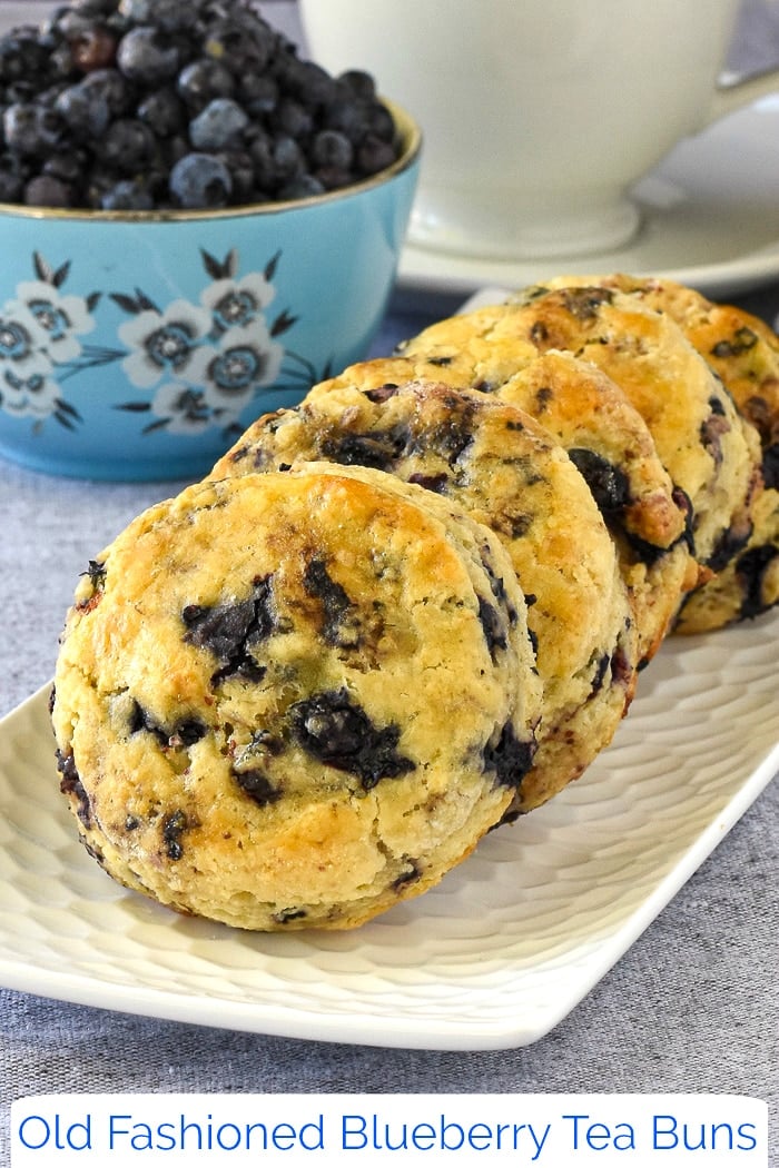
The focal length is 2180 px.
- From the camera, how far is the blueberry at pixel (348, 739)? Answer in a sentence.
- Looking through the camera, the blueberry at pixel (348, 739) is about 310 millimetres away.
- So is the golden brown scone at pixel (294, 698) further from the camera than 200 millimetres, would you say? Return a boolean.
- true
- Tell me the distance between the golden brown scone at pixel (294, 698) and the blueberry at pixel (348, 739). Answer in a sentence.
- Between the golden brown scone at pixel (294, 698) and the blueberry at pixel (348, 739), the distance is 11 millimetres.
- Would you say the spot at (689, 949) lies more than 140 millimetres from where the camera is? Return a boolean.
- true
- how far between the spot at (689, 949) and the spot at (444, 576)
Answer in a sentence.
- As the crow flies, the spot at (689, 949) to the spot at (444, 576) is 71 millimetres.
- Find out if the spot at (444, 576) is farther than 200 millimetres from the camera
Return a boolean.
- true
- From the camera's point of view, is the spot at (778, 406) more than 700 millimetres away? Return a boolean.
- false
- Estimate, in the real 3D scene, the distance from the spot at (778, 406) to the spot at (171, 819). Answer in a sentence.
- The 3D distance between the spot at (778, 406) and the spot at (171, 819) comes to 148 millimetres.
